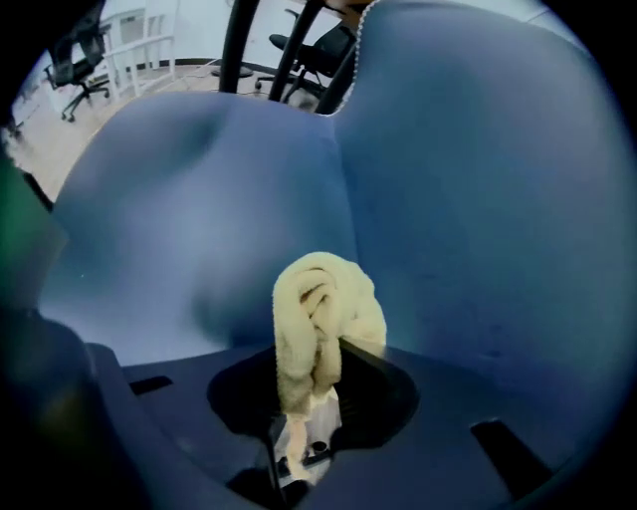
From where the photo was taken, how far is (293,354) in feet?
0.246

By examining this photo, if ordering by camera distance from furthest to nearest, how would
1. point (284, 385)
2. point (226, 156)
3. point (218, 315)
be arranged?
point (226, 156), point (218, 315), point (284, 385)

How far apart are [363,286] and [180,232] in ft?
0.510

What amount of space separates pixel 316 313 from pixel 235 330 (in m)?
0.063

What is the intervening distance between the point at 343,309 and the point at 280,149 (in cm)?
19.0

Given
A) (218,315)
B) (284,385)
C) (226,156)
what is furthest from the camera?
(226,156)

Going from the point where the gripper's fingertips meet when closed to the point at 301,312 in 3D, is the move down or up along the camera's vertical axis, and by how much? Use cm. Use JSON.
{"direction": "up", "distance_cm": 2.2}

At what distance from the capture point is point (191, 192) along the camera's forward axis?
108 millimetres

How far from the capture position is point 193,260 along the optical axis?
9.8cm

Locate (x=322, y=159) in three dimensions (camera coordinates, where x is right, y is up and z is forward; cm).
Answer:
(0.7, 13.2, 18.0)

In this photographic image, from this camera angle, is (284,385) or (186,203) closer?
(284,385)

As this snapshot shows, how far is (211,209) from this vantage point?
4.43 inches

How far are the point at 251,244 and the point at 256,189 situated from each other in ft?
0.190

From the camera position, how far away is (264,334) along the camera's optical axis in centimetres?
10.5

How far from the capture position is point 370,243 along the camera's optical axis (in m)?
0.135

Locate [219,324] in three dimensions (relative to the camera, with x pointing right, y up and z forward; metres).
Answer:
(-0.074, -0.049, 0.096)

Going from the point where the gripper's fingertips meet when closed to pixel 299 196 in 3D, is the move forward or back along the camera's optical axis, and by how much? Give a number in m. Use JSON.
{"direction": "forward", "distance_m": 0.043}

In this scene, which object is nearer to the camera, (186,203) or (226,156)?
(186,203)

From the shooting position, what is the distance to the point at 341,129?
0.613 ft

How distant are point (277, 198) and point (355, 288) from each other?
0.362ft

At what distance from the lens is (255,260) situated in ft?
0.383

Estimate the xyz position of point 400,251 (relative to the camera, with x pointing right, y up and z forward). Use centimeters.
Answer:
(6.3, 0.5, 10.7)

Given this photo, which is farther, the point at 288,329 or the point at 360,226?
the point at 360,226

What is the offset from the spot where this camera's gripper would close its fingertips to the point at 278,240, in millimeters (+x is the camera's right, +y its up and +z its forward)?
(-28, 69, 22)

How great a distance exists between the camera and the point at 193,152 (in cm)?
11.6

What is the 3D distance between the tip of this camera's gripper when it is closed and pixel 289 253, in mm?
64

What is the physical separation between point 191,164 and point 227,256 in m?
0.111
